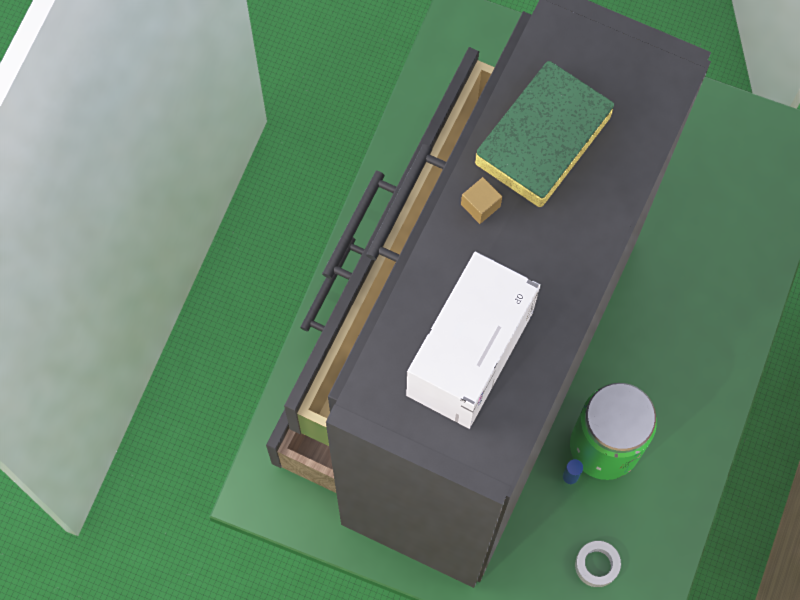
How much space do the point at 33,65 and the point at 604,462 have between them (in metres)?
0.75

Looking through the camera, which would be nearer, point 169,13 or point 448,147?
point 448,147

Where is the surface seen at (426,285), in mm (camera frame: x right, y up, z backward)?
(24, 13, -1452)

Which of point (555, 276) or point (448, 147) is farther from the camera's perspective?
point (448, 147)

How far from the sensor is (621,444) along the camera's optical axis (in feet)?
5.78

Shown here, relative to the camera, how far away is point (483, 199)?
1.45 metres

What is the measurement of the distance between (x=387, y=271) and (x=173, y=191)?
0.77m

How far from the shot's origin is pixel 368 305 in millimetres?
1652

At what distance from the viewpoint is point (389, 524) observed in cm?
172.7

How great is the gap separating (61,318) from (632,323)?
721 millimetres

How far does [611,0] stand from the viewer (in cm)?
285.6

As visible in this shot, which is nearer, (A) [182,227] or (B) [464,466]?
(B) [464,466]

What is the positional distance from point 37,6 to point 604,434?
749 millimetres

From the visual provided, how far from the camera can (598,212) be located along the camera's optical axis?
1.48m

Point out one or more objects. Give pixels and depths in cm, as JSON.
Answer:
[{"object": "cube", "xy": [481, 200], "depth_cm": 145.1}, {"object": "box", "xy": [471, 339], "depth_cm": 135.3}]

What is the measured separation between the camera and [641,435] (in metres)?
1.76

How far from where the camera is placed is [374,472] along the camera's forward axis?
151.4cm

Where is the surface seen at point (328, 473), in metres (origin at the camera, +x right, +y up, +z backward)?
(-0.079, -0.191, -1.794)
